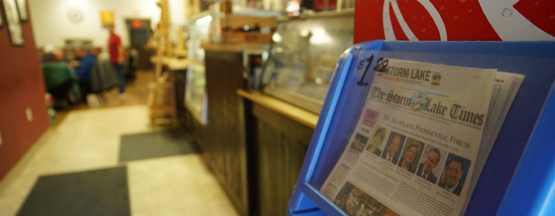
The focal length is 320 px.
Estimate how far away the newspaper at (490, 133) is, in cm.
57.2
